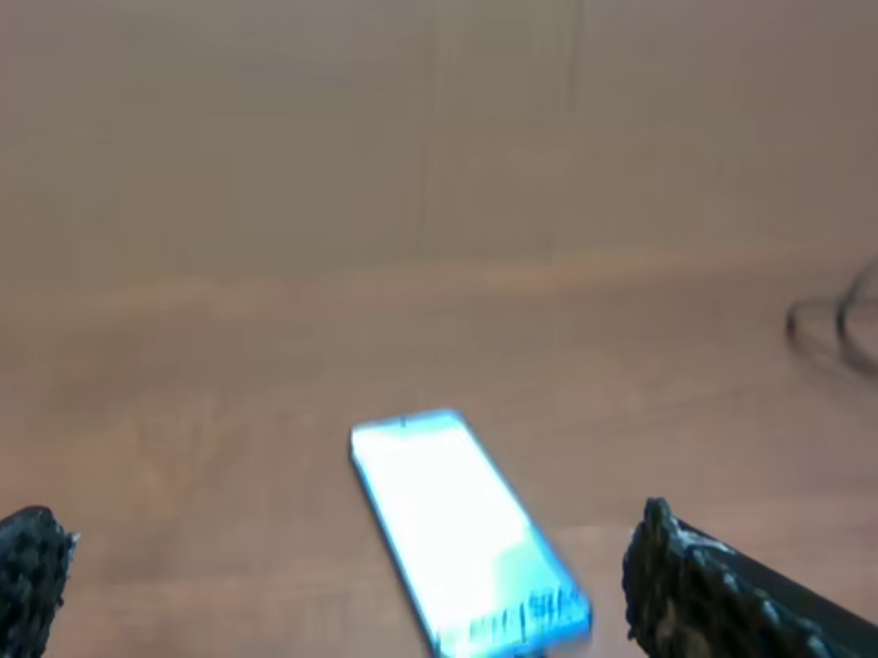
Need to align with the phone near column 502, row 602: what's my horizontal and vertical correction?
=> right by 6.8 cm, then down by 15.8 cm
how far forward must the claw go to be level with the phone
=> 11.7 cm
